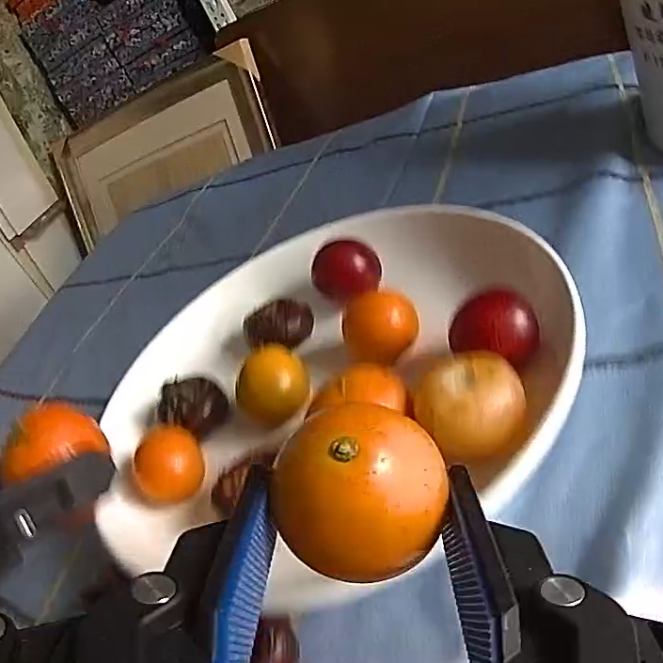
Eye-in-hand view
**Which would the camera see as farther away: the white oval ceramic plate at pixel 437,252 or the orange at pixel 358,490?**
The white oval ceramic plate

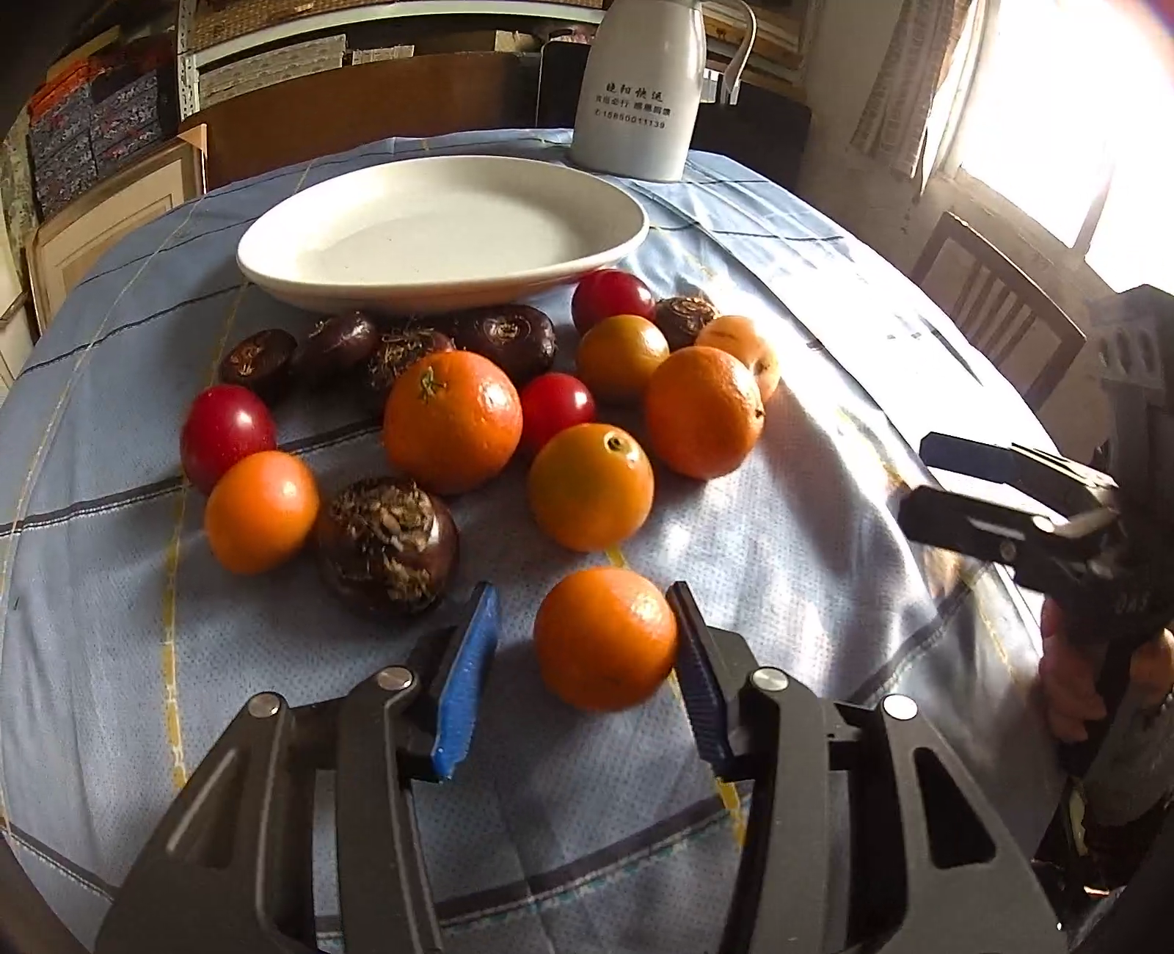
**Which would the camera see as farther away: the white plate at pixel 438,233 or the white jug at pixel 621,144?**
The white jug

